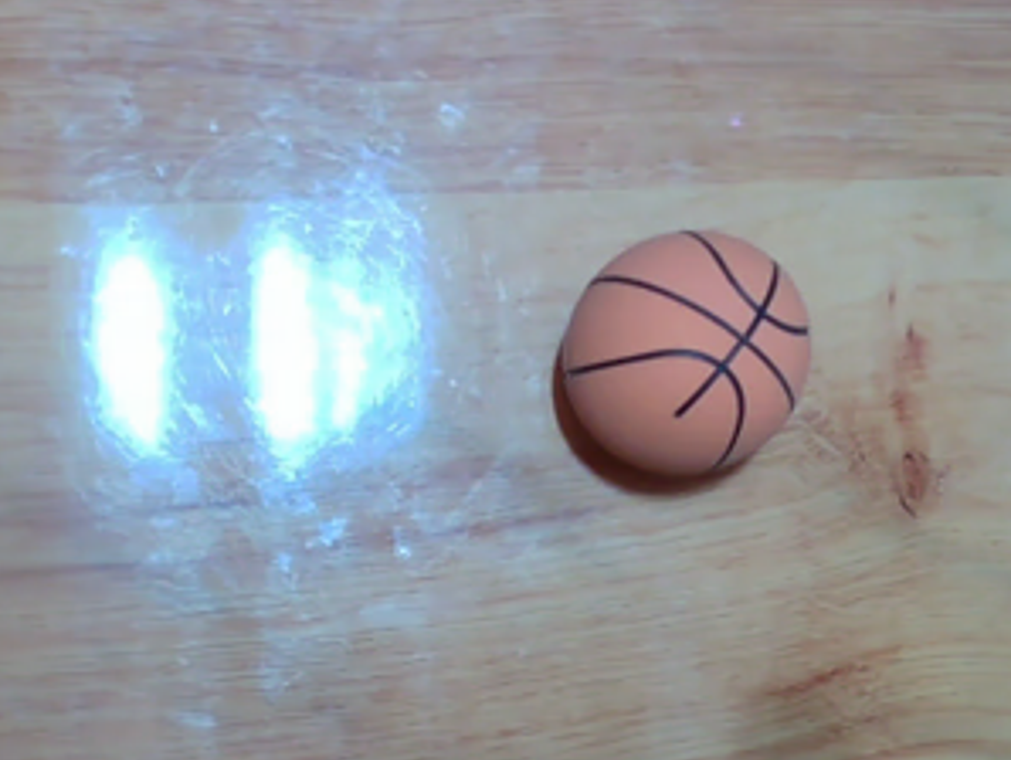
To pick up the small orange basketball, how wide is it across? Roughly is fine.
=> 6 cm.
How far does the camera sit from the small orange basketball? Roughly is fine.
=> 36 cm.
